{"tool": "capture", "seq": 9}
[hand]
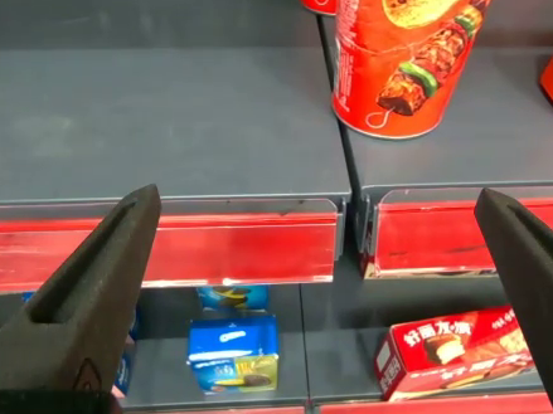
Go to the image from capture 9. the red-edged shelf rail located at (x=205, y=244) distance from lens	8.0 inches
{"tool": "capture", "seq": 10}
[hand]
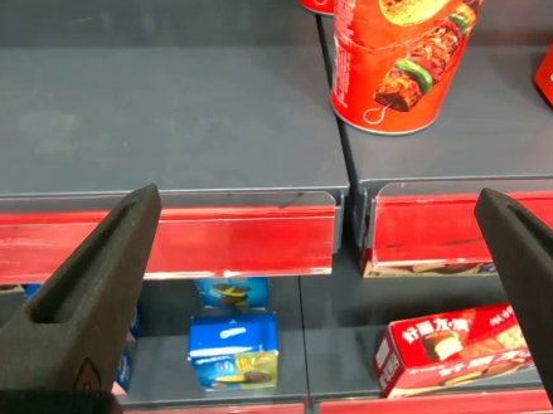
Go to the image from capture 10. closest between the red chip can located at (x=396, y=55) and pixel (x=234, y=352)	The red chip can located at (x=396, y=55)
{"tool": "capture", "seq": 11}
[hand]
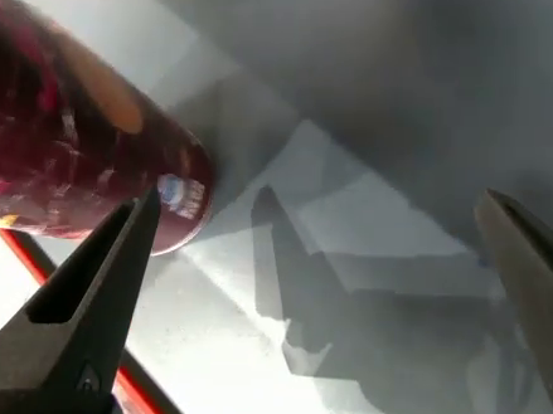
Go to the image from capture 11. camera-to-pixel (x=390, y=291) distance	7.3 inches
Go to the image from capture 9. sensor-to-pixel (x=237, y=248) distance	8.0 inches
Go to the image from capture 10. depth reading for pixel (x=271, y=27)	12.0 inches
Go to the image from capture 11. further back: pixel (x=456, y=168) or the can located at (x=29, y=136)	Pixel (x=456, y=168)
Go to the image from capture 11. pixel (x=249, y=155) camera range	8.4 inches
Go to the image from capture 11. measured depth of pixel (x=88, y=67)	4.7 inches
